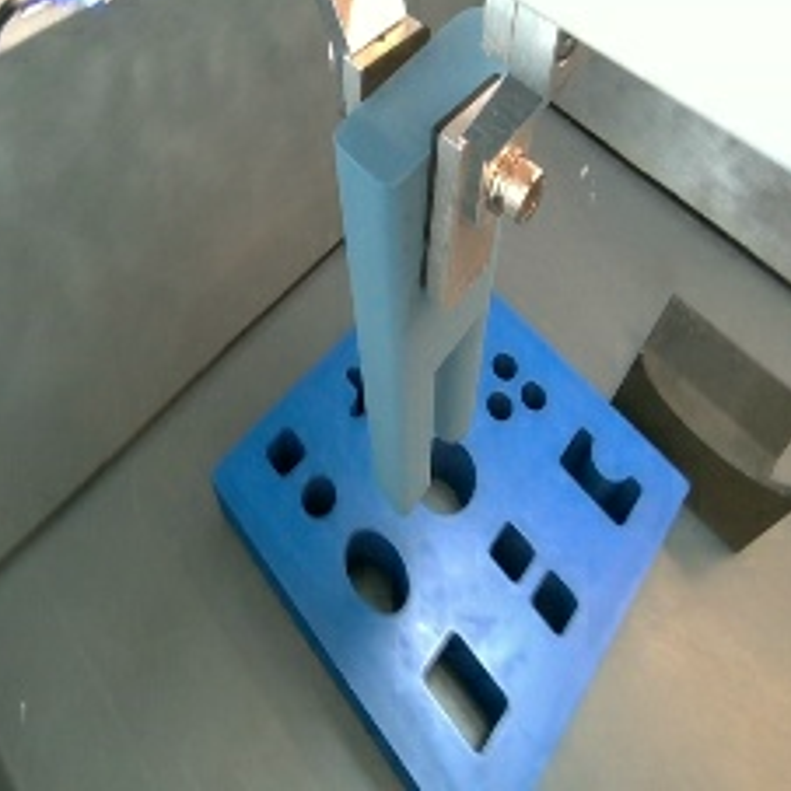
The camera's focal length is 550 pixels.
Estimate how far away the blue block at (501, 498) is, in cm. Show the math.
True span ≈ 23.0 cm
Edges: (330, 670), (600, 400)
Span in pixels = √((600 - 330)² + (670 - 400)²) = 382 px
Depth = focal length · true span / span in pixels = 550 · 23.0 / 382 = 33.1 cm
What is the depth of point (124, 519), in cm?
38.6
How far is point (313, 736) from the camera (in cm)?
33.3
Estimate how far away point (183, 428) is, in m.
0.420
